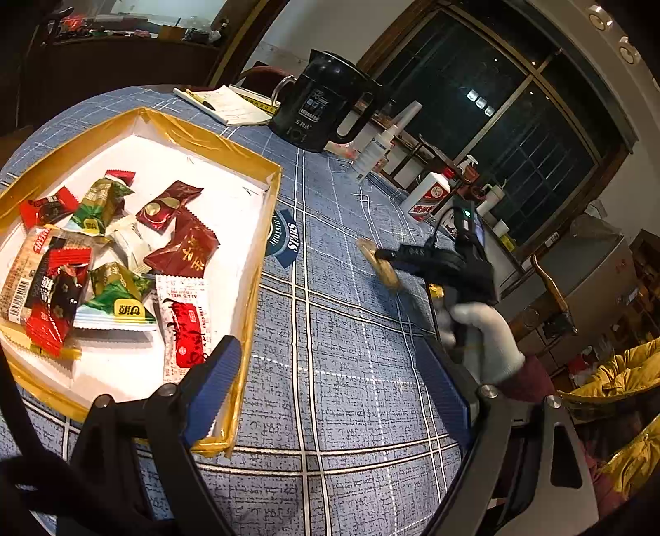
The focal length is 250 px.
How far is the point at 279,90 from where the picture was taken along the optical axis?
53.7cm

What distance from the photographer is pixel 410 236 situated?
1.849 ft

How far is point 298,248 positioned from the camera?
0.928 ft

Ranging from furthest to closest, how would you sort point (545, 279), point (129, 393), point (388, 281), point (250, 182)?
point (545, 279), point (388, 281), point (250, 182), point (129, 393)

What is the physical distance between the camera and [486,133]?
4.121ft

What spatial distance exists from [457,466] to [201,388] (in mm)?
293

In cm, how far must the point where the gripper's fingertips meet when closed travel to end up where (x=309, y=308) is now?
10.6

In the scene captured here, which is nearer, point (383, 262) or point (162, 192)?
point (162, 192)

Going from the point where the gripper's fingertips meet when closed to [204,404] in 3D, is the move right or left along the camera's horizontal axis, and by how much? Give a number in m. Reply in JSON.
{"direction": "left", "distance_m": 0.042}

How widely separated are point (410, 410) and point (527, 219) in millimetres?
1912

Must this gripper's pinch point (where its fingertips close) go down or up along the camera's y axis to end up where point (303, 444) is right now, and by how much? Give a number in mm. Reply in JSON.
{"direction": "down", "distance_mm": 83}

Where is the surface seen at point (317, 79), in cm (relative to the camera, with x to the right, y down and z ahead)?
(-2.1, -40.9, 42.8)

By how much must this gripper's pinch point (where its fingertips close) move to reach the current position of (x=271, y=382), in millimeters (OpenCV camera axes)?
(-39, 43, 33)

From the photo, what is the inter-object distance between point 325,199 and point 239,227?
0.666 feet

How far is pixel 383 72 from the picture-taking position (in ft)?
4.289

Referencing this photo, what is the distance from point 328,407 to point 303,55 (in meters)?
1.987

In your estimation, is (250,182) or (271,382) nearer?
(271,382)

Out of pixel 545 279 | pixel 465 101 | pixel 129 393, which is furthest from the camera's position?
pixel 465 101

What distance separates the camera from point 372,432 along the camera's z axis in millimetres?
181

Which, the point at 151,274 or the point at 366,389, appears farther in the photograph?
the point at 366,389

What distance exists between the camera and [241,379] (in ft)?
0.380

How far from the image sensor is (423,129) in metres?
1.391

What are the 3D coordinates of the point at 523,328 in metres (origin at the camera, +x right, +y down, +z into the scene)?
(0.911, 0.263, 0.897)

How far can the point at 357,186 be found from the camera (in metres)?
0.549

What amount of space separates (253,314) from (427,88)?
71.53 inches

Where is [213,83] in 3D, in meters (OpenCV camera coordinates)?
(-0.778, -1.285, 1.245)

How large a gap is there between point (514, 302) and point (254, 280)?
1245 mm
